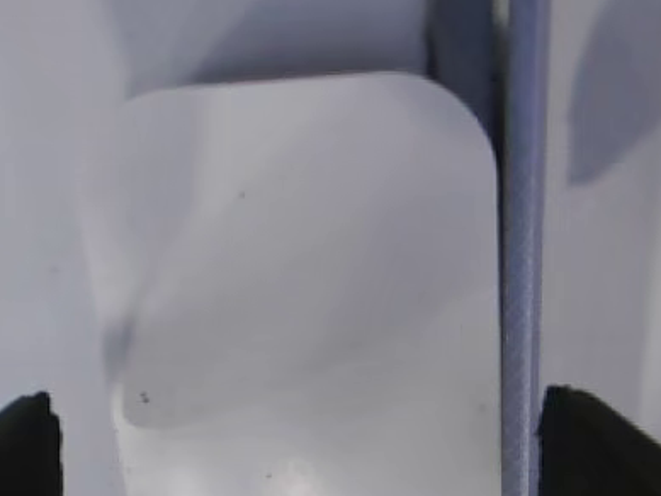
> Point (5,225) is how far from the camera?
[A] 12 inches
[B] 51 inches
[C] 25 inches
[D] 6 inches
[D] 6 inches
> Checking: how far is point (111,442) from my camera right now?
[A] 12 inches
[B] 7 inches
[B] 7 inches
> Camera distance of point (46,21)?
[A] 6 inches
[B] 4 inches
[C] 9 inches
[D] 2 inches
[A] 6 inches
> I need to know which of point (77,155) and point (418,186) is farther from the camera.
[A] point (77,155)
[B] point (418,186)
[A] point (77,155)
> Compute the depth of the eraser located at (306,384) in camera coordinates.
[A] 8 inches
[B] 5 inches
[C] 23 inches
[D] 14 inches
[B] 5 inches
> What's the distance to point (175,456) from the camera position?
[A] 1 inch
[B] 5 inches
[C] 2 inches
[B] 5 inches
